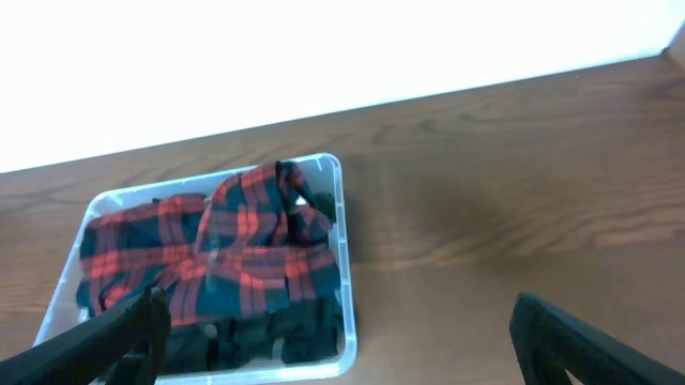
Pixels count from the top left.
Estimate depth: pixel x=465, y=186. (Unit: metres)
0.565 metres
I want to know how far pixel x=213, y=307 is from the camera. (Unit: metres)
0.377 metres
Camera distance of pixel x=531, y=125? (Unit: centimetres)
60.3 centimetres
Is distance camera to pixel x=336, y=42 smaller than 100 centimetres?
yes
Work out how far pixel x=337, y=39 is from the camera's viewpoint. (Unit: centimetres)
57.1 centimetres
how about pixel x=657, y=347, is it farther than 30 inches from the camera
no
